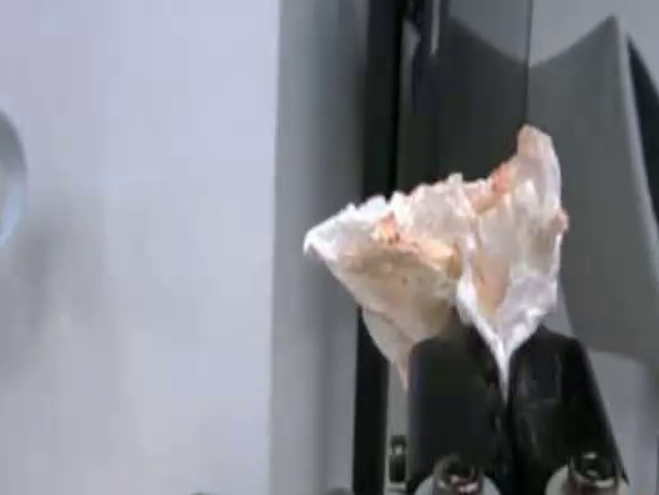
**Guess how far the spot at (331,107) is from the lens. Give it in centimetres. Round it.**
94 centimetres

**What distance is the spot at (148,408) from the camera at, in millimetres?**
876 millimetres

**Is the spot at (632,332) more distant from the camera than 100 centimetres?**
Yep

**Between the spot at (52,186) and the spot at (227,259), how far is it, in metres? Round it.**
0.28 metres

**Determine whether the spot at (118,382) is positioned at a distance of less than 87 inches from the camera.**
Yep

